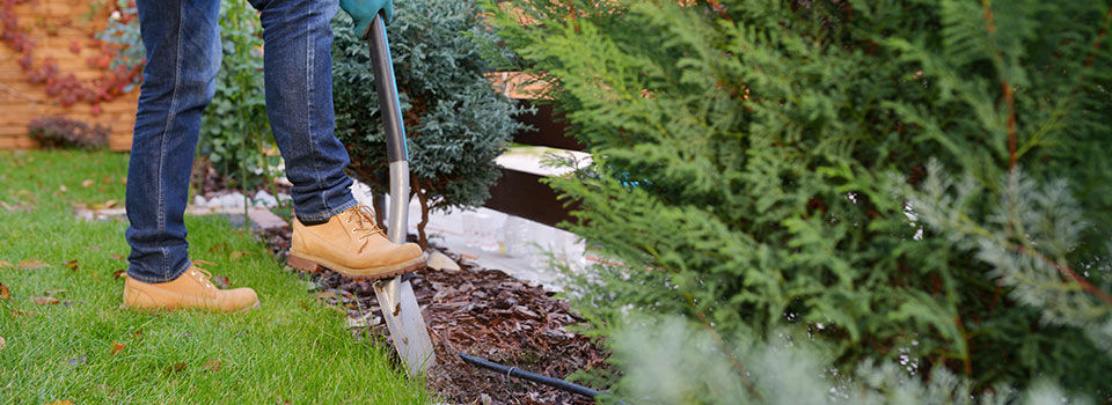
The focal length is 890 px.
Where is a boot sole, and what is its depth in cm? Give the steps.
Location: (353, 272)
Edges: (286, 263), (423, 267)
Size in pixels = sqrt((423 - 286)**2 + (267 - 263)**2) = 137 px
Physical size ~ 29.5 cm
Distance from the camera = focal length * physical size / size in pixels = 890 * 29.5 / 137 = 191.6 cm
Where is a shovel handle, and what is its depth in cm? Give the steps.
Location: (390, 130)
Edges: (379, 14), (404, 241)
Size in pixels = sqrt((404 - 379)**2 + (241 - 14)**2) = 228 px
Physical size ~ 51.1 cm
Distance from the camera = focal length * physical size / size in pixels = 890 * 51.1 / 228 = 199.5 cm
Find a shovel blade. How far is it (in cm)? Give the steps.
Location: (405, 324)
Edges: (388, 279), (424, 372)
Size in pixels = sqrt((424 - 388)**2 + (372 - 279)**2) = 100 px
Physical size ~ 22.1 cm
Distance from the camera = focal length * physical size / size in pixels = 890 * 22.1 / 100 = 196.7 cm
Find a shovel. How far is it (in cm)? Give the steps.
Location: (397, 213)
Edges: (380, 15), (411, 373)
Size in pixels = sqrt((411 - 380)**2 + (373 - 15)**2) = 359 px
Physical size ~ 80.2 cm
Distance from the camera = focal length * physical size / size in pixels = 890 * 80.2 / 359 = 198.8 cm
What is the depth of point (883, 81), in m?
1.16
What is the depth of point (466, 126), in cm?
293.0
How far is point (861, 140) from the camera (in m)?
1.20
